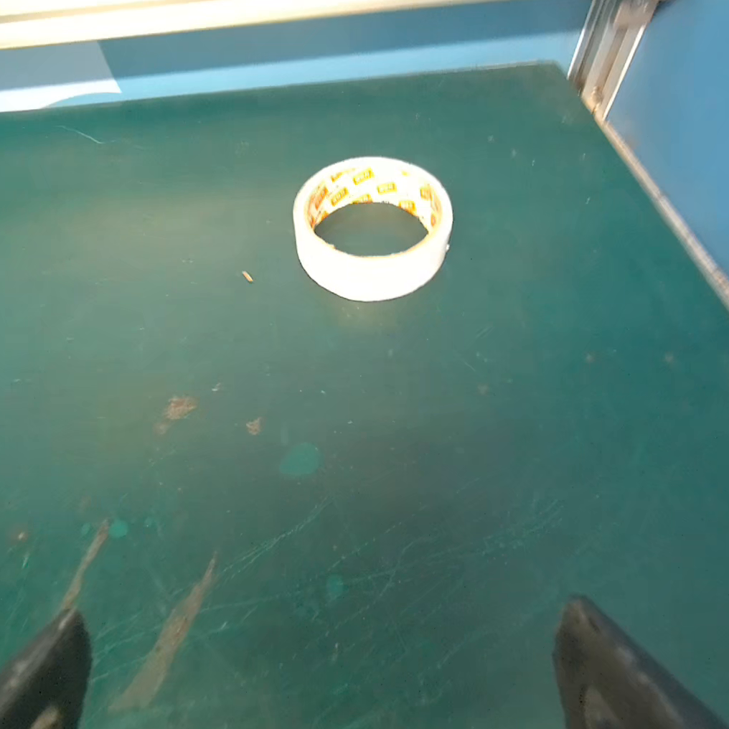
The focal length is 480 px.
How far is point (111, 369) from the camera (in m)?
0.263
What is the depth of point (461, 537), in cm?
20.5
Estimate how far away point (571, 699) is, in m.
0.093
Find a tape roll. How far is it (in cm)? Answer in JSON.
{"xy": [363, 179], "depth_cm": 31.2}
